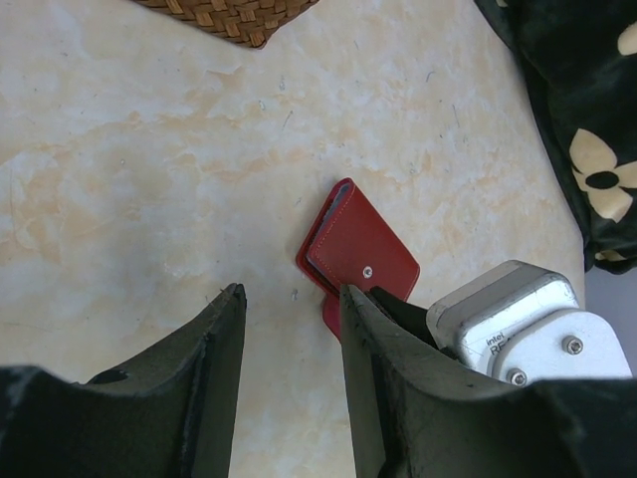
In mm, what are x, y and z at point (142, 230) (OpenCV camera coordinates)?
(-95, -5, 225)

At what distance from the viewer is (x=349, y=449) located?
32.9 cm

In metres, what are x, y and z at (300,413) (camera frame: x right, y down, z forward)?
(-0.013, 0.121, 0.297)

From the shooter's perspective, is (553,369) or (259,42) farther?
(259,42)

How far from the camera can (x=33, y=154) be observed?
191mm

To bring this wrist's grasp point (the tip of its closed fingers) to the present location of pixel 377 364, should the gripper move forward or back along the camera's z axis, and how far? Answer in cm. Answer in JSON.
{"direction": "back", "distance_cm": 6.4}

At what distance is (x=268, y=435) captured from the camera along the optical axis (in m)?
0.278

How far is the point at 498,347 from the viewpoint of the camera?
0.131 meters

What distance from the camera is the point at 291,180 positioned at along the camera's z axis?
0.296 meters

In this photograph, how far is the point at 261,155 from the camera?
11.02 inches

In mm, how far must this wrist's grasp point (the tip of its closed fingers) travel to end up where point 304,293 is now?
155

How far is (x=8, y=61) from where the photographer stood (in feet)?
0.606

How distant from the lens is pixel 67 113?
0.660ft

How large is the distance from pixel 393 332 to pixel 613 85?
54.1 cm

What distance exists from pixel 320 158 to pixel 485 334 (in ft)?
0.695

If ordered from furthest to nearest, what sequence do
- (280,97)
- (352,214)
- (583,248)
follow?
1. (583,248)
2. (352,214)
3. (280,97)

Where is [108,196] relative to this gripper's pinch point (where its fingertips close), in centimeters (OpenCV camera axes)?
(-9.8, -4.1, 6.5)

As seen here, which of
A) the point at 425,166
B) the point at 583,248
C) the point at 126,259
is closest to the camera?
the point at 126,259

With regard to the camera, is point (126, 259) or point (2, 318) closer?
point (2, 318)

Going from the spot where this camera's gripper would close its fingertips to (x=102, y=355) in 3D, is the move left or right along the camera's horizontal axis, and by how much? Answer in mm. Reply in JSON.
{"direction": "left", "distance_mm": 100}

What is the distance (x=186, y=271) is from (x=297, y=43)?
179 millimetres

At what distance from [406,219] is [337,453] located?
199mm

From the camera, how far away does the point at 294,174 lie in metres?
0.298

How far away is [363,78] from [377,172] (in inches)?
3.04

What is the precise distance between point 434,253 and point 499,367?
0.955ft

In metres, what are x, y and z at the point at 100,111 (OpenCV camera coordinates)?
(-0.112, -0.065, 0.212)
